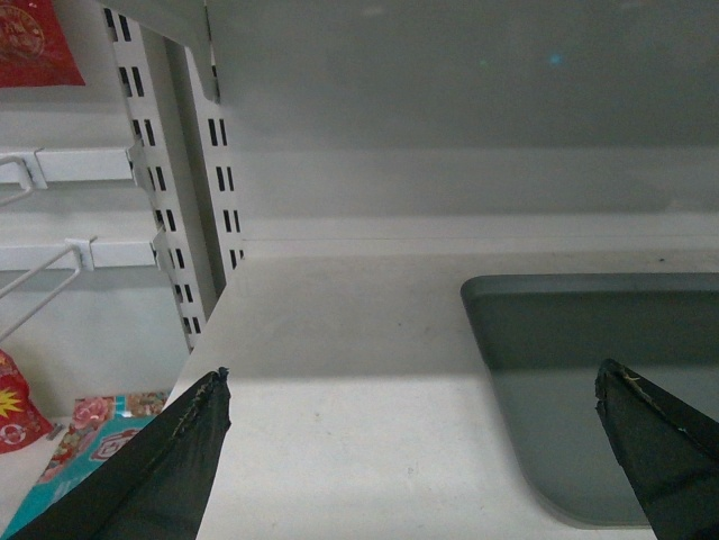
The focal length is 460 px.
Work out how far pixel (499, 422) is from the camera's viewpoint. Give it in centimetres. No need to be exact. Depth: 31 cm.
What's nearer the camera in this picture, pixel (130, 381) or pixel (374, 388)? Pixel (374, 388), it seems.
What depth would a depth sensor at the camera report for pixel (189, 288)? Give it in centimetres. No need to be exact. Pixel (189, 288) sits about 57 cm away.
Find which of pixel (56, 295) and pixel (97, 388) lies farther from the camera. Farther: pixel (97, 388)
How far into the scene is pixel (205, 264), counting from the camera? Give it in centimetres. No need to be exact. Depth: 56 cm.
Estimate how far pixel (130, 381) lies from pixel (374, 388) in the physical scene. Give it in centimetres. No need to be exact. About 44 cm.
